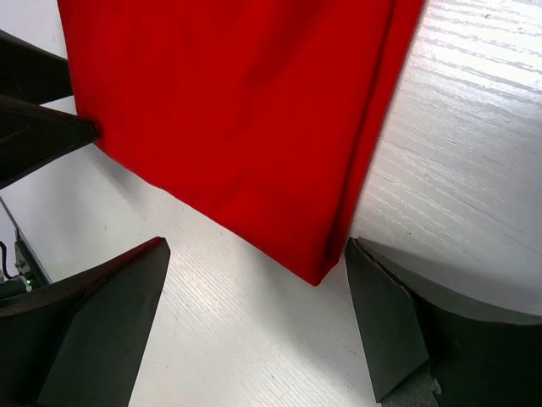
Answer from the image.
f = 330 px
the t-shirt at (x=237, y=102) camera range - 171 mm
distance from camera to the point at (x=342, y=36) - 130 mm
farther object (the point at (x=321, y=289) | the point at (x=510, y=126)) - the point at (x=321, y=289)
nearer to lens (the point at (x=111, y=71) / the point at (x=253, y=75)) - the point at (x=253, y=75)
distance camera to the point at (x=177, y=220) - 239 mm
